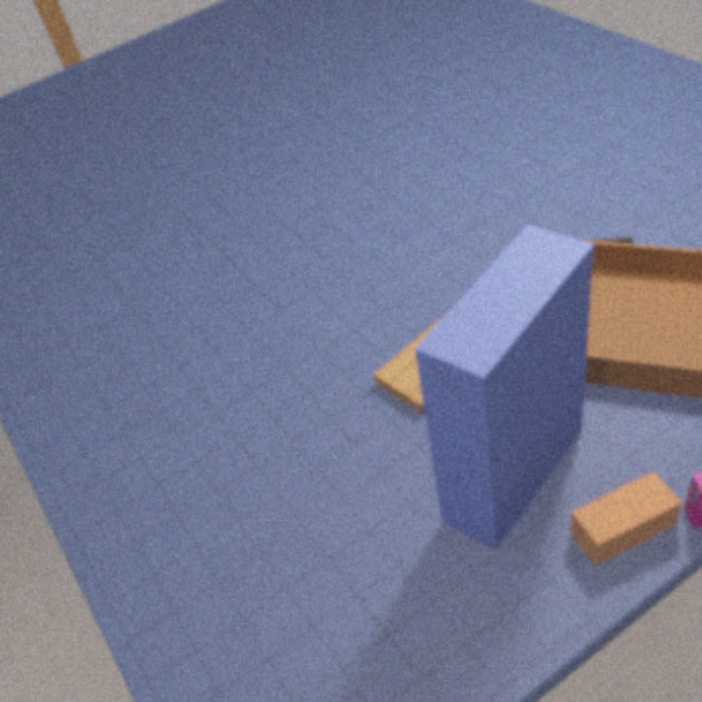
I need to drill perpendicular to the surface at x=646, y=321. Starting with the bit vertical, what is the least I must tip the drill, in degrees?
0 degrees
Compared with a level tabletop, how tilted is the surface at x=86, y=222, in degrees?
0 degrees
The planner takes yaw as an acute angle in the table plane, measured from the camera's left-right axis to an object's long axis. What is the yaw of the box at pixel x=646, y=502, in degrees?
23 degrees
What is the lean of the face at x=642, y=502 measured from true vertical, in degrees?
90 degrees
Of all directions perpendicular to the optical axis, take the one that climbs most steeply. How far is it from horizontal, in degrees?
45 degrees
